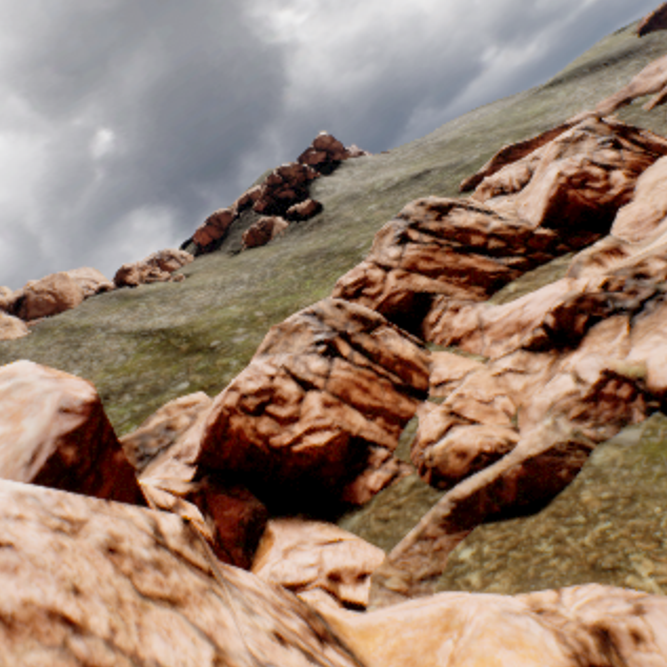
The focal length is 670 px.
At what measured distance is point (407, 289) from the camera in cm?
4731

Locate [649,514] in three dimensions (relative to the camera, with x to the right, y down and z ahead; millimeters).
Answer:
(10279, 5643, 24562)

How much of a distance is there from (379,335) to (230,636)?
3070cm

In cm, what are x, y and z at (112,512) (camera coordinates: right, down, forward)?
(-349, 269, 1095)

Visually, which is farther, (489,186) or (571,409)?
(489,186)

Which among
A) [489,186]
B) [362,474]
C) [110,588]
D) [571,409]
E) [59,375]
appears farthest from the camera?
[489,186]

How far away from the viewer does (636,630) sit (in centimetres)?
1562

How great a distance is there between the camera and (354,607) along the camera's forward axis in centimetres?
2681

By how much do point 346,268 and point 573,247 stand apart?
25.3m

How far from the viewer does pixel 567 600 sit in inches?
677

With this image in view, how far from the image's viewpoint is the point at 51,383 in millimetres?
15209

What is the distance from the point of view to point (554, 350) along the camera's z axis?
35.4 meters

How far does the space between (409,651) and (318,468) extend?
729 inches

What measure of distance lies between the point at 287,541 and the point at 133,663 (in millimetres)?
22551

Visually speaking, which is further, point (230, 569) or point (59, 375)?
point (59, 375)

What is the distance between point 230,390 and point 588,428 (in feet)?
53.9

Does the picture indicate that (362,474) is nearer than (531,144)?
Yes

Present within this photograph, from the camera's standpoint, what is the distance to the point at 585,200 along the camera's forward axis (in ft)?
161

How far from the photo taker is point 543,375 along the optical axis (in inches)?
1347

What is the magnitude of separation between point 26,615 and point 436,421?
87.9 feet

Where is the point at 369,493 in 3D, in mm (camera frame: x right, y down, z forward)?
(1477, 6934, 32712)

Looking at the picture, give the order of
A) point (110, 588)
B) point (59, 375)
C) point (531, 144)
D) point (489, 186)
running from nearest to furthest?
point (110, 588) → point (59, 375) → point (489, 186) → point (531, 144)

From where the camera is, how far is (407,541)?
2775 cm
